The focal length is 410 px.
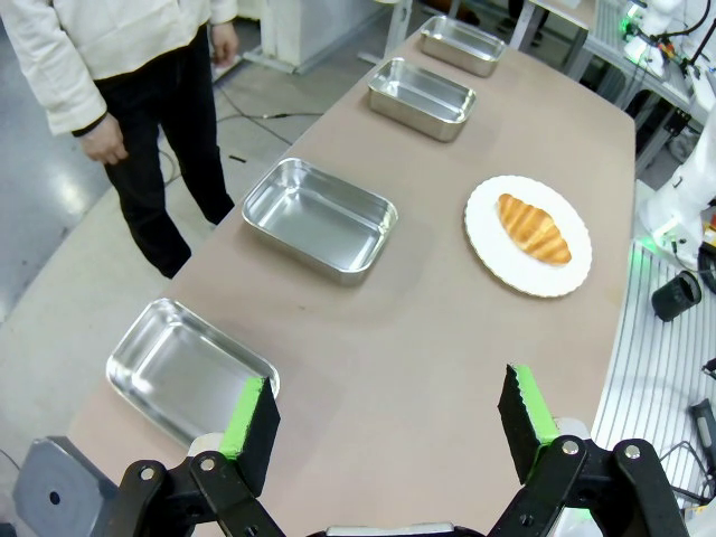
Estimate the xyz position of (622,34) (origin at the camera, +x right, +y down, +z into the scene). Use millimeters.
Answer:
(972, -882, 1068)

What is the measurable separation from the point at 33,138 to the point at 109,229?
105.1 centimetres

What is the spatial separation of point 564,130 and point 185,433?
2.849ft

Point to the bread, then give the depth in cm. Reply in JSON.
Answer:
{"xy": [535, 228], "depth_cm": 56.0}

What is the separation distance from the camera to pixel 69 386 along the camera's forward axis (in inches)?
48.85

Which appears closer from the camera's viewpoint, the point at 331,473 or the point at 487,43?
the point at 331,473

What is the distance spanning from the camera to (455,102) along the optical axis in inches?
27.94

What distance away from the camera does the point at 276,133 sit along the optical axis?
1.856 meters

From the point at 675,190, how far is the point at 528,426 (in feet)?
2.987

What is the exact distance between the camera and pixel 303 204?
570mm

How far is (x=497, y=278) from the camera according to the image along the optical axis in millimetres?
559

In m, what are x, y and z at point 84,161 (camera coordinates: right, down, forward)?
(-1.400, -0.578, 1.691)

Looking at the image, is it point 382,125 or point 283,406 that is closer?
point 283,406

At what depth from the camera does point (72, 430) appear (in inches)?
15.22

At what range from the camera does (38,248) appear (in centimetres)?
145.6

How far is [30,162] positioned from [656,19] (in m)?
2.904

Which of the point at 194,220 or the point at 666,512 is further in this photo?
the point at 194,220

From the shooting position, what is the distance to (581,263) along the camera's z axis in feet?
1.882
